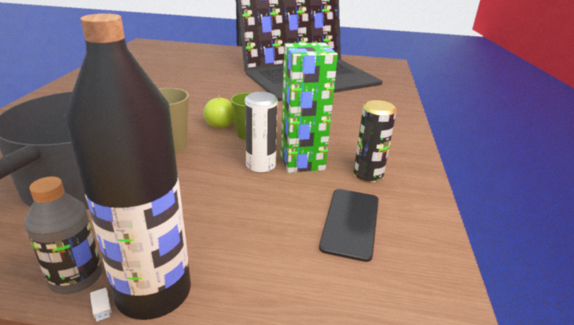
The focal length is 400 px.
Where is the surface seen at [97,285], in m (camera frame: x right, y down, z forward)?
(-0.228, 0.147, 0.479)

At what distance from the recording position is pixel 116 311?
448mm

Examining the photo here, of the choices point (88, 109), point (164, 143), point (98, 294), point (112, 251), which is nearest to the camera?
point (88, 109)

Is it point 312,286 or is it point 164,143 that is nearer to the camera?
point 164,143

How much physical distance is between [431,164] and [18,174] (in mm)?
680

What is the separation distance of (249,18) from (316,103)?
570 mm

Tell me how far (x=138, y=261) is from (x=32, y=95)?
0.778m

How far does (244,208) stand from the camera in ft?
2.029

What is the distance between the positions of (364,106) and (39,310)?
1.689ft

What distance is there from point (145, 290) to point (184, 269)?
0.157 ft

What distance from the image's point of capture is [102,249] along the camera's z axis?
0.399 meters

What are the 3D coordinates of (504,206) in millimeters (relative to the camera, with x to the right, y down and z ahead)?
(963, 196, 1786)

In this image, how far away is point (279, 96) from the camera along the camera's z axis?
3.231 feet

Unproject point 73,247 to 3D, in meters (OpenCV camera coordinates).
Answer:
(-0.236, 0.094, 0.440)

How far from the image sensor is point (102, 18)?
313 millimetres

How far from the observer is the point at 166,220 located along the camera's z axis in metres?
0.392

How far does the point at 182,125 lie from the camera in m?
0.728

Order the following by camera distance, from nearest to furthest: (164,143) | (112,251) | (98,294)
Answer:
(164,143) < (112,251) < (98,294)

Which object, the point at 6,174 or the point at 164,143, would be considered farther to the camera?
the point at 6,174

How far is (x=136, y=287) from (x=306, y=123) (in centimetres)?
36.9

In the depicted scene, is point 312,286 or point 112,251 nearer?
point 112,251

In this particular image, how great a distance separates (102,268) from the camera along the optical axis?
0.500 m

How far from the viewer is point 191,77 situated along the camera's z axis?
1113 millimetres
